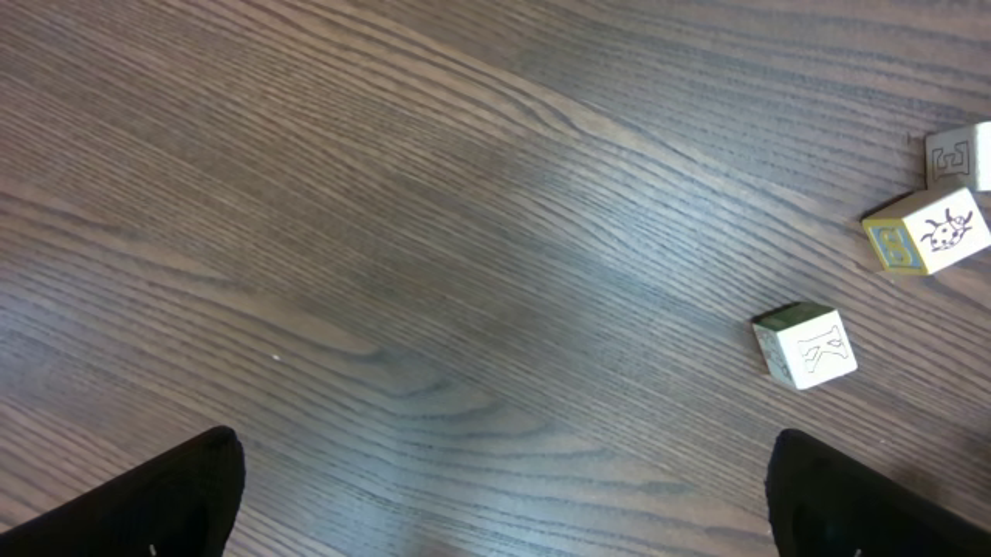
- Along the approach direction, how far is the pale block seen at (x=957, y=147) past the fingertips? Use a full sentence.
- Along the gripper's pointing direction, the pale block seen at (x=957, y=147) lies ahead of the fingertips by 16.5 centimeters.
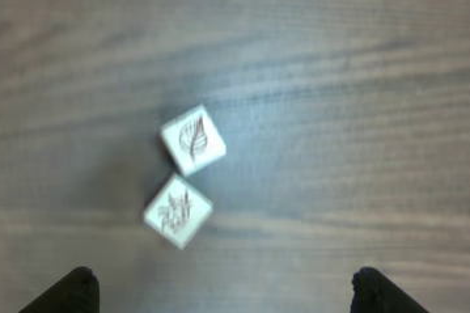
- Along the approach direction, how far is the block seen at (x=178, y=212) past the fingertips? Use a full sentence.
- Along the gripper's pointing direction, the block seen at (x=178, y=212) lies ahead of the fingertips by 13.2 centimeters.
